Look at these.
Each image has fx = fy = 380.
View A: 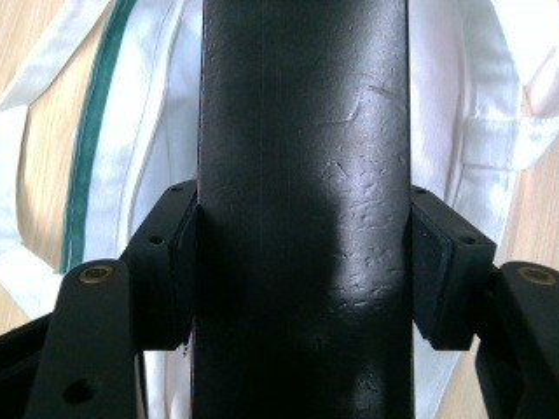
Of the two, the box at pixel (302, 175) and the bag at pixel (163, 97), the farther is the bag.
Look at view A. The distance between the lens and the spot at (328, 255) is nine centimetres.
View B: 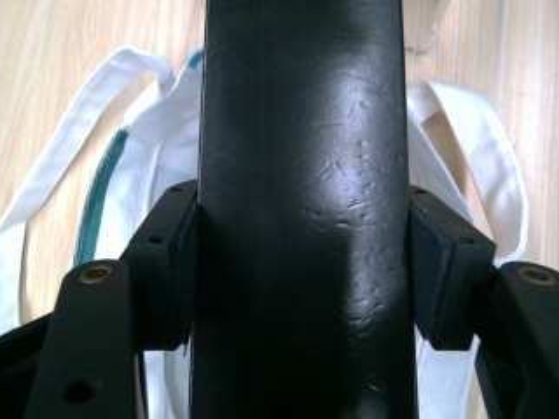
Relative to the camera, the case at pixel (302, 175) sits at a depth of nine centimetres.
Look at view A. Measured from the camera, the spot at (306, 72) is nine centimetres away.
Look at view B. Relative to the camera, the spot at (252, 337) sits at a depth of eight centimetres.
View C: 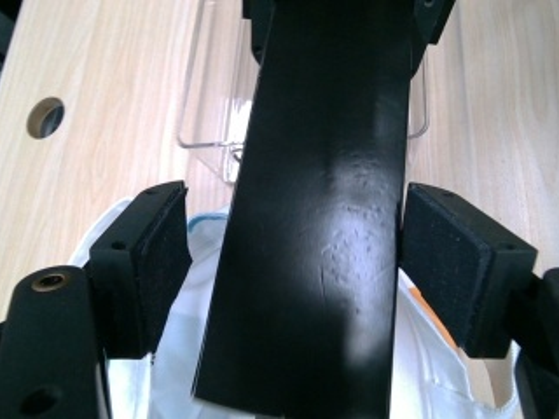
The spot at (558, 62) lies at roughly twenty-eight centimetres from the camera.
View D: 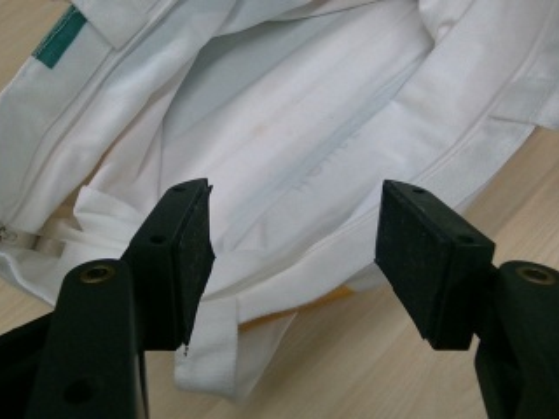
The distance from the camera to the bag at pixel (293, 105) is twenty-five centimetres.
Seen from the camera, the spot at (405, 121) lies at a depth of twenty-two centimetres.
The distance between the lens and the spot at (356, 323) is twenty centimetres.
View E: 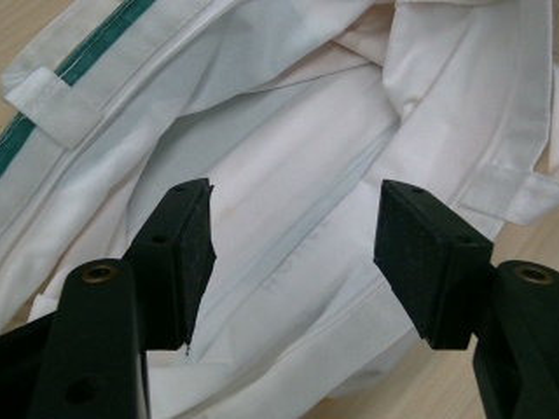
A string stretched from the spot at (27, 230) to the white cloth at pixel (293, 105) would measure eighteen centimetres.
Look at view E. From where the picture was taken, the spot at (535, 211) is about sixteen centimetres away.
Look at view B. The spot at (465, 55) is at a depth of twenty-five centimetres.
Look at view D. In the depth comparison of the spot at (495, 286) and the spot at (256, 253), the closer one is the spot at (495, 286).
